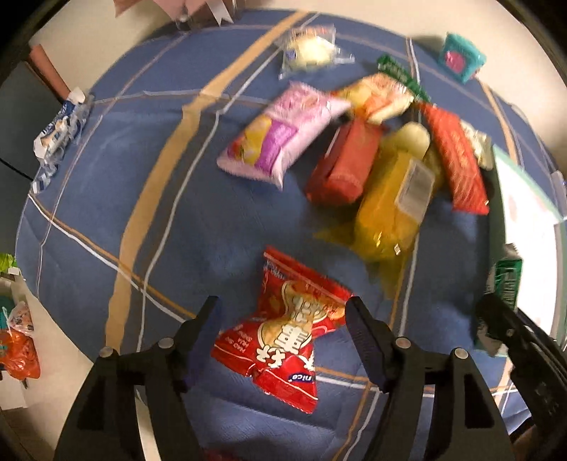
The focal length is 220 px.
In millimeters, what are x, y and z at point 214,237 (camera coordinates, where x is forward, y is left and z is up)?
(156, 50, 4)

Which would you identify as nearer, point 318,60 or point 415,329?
point 415,329

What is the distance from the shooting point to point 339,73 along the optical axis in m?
0.195

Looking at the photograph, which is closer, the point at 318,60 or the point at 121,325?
the point at 121,325

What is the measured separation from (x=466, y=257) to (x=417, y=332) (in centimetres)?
8.5

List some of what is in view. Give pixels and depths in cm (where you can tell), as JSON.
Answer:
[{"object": "red-brown bar", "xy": [347, 166], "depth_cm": 12.0}, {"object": "red peanut packet", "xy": [283, 329], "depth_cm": 11.4}, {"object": "pink packet", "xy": [283, 141], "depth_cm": 13.4}, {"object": "blue-and-white packet", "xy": [60, 131]}]

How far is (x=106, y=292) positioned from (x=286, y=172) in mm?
193

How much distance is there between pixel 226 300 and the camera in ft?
0.476

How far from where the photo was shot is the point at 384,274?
146mm

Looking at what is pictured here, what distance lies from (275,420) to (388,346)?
116 millimetres

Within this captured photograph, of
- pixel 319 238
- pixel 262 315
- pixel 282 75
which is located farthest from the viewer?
pixel 282 75

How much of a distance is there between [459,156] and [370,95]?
9.8 centimetres

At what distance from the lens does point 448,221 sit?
15.4 cm

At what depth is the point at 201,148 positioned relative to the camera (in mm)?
175

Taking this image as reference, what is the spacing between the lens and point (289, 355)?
108mm

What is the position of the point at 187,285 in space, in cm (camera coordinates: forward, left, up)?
(14.8, 7.0, -3.1)

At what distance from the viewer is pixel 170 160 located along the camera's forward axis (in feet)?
0.569

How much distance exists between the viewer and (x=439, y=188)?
0.480 ft
